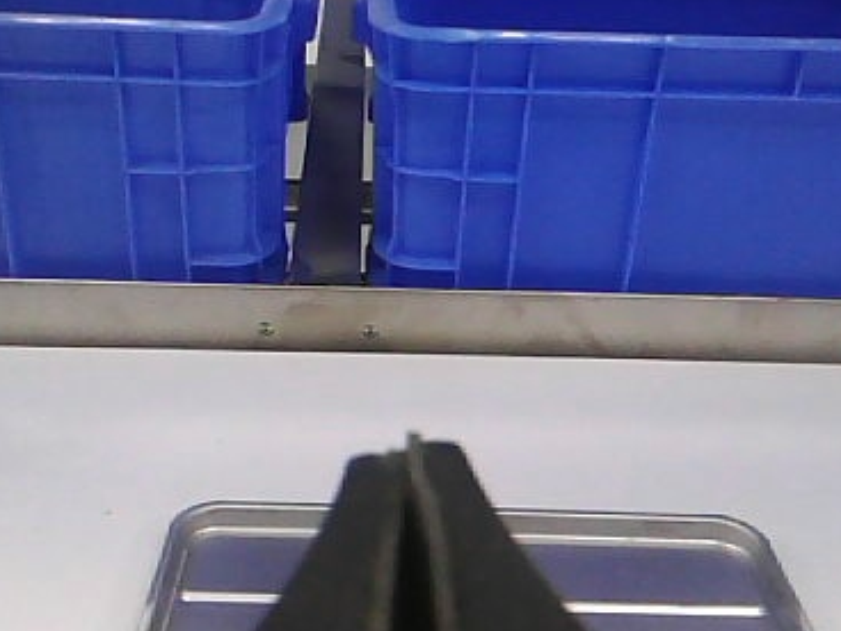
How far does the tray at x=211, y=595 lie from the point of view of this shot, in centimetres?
41.6 centimeters

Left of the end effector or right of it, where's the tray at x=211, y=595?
left

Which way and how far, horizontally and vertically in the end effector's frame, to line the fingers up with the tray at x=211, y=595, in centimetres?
6.9 centimeters left / 20.3 centimeters down

